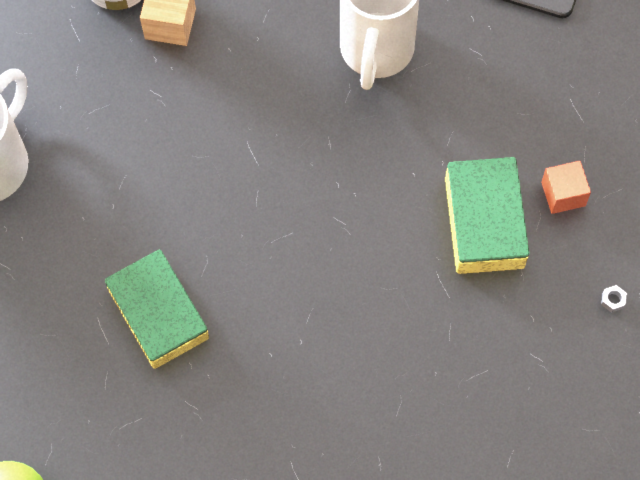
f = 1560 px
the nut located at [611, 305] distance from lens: 4.5ft
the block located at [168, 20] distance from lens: 4.7ft
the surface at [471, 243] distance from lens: 4.4ft
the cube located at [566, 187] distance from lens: 4.5ft
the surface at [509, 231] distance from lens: 4.4ft
